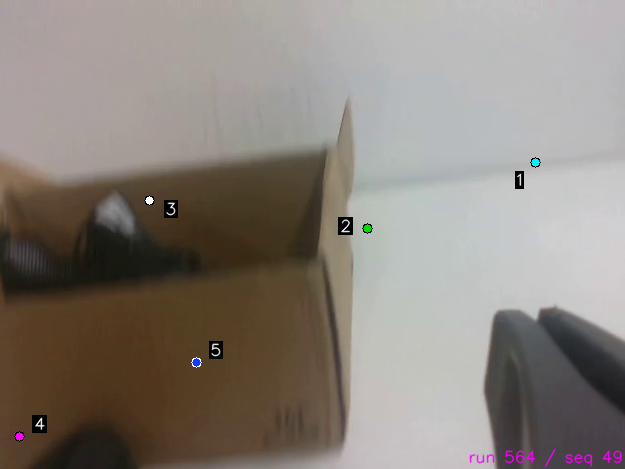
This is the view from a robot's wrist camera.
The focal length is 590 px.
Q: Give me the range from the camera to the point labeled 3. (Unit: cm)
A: 55.5
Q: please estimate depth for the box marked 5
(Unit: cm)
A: 36.9
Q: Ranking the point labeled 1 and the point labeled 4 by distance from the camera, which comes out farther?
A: point labeled 1
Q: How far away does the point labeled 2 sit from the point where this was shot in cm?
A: 66.6
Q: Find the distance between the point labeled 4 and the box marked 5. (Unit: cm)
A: 14.1
